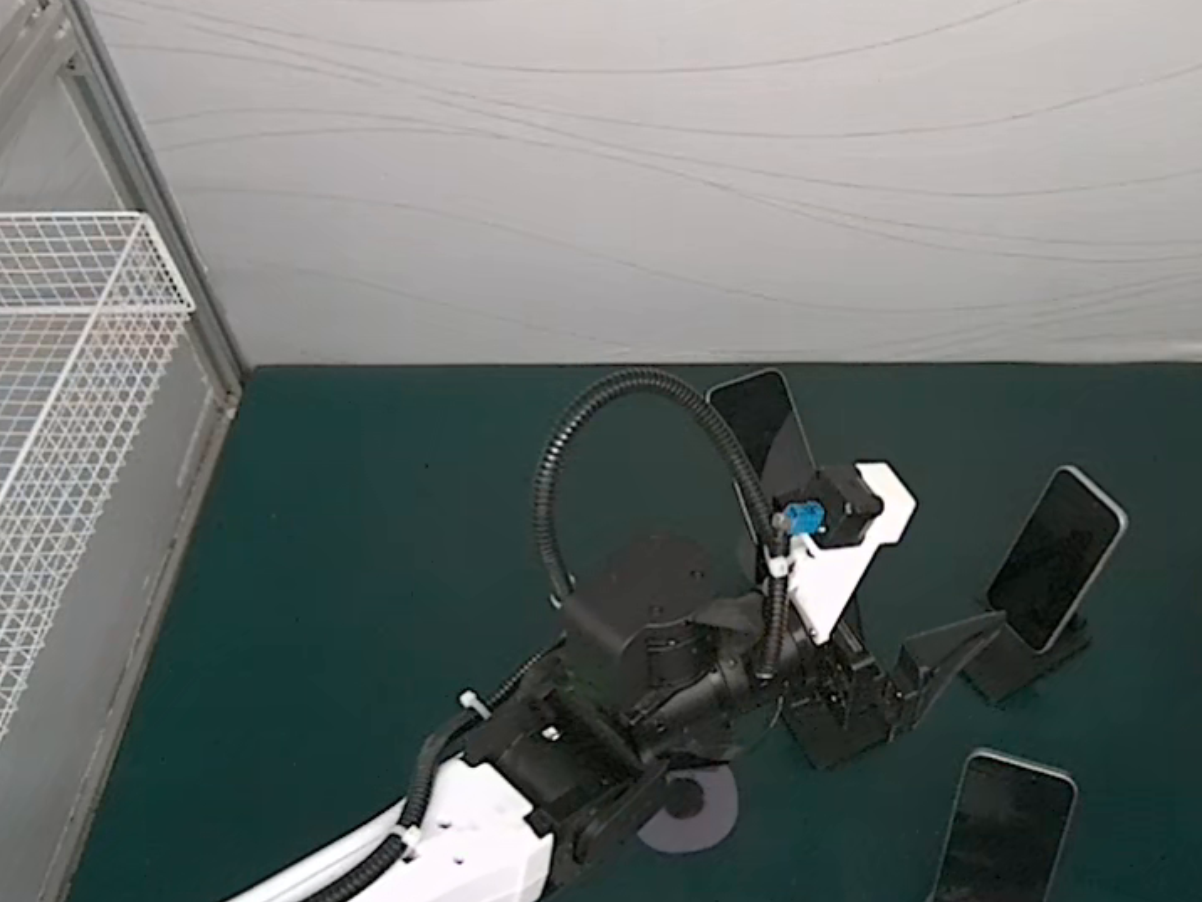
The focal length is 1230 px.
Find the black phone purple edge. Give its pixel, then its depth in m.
(1066, 523), 0.940 m
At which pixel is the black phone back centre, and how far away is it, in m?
(756, 419), 1.020 m
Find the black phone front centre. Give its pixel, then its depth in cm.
(1008, 855), 79.3 cm
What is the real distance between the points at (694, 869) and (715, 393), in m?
0.375
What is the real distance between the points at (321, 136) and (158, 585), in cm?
43.7
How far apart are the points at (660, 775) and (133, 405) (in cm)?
42.2
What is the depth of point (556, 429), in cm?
50.8
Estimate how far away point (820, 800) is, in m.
0.954
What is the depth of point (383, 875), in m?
0.496
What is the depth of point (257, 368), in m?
1.254
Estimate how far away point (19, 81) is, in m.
0.880
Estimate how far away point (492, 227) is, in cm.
114.0
